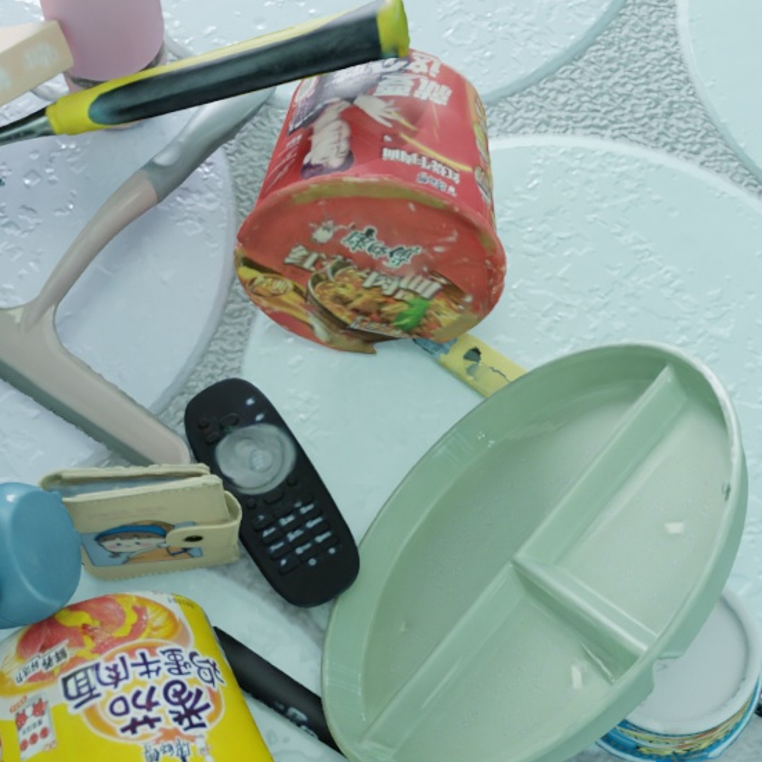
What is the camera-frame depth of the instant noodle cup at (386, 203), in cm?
66.2
